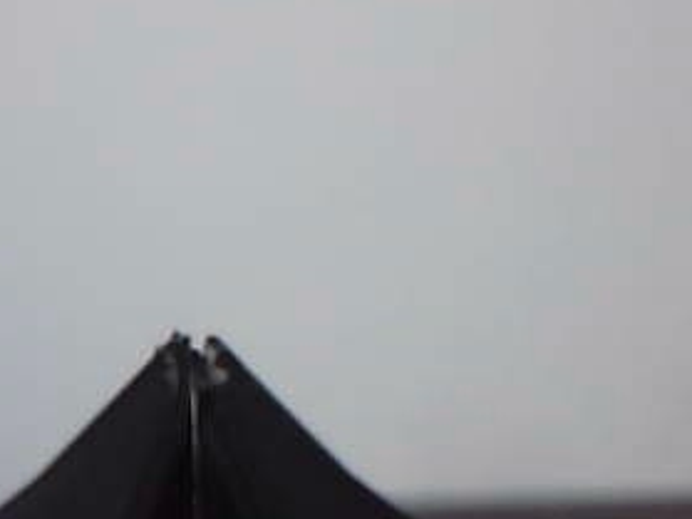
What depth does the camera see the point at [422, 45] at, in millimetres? 763 mm
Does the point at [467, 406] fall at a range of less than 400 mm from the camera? no
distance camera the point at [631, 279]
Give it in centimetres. 79.8 cm
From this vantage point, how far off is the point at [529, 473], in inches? 32.8 in
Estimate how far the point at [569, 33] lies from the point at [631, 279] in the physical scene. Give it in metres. 0.171 m
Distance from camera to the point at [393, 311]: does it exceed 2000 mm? no
